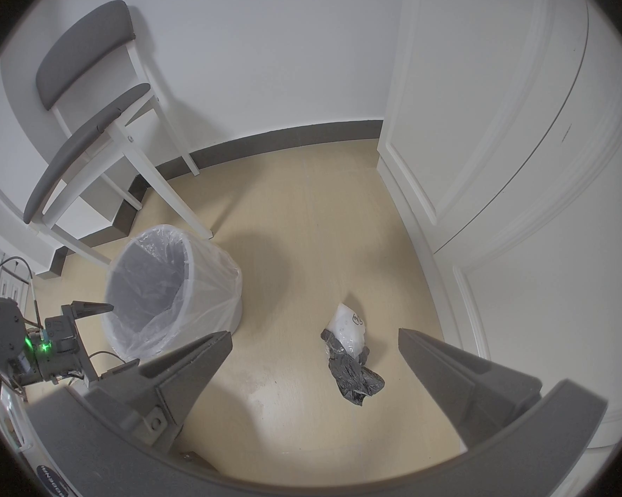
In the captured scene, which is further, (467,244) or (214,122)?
(214,122)

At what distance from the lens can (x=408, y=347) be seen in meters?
0.082

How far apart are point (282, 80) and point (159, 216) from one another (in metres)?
0.694

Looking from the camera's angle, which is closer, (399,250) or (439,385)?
(439,385)

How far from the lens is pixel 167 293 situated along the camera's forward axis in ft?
1.041

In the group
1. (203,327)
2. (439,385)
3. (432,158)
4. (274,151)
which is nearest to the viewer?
(439,385)

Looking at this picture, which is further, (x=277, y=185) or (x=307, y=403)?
(x=277, y=185)

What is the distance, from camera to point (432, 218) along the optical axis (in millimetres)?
357

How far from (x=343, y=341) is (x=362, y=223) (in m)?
0.338

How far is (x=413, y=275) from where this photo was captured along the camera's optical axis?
17.83 inches

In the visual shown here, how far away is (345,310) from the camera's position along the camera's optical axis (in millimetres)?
351

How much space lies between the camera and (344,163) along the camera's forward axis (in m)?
0.649

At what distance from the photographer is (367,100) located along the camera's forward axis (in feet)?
1.819

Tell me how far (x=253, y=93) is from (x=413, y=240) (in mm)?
707

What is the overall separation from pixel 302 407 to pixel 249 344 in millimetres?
195

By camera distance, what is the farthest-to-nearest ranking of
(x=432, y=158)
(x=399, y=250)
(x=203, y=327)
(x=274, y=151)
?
(x=274, y=151)
(x=399, y=250)
(x=432, y=158)
(x=203, y=327)

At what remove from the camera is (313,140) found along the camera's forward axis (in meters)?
0.695

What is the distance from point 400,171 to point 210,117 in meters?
0.678

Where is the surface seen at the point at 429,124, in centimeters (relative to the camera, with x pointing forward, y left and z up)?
(28.0, -24.1, 25.0)

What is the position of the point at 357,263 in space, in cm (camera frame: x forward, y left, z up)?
(47.9, -12.4, -3.9)

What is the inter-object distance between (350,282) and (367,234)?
155 millimetres

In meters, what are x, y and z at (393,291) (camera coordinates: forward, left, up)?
(0.440, -0.213, -0.111)

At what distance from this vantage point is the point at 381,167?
585 millimetres
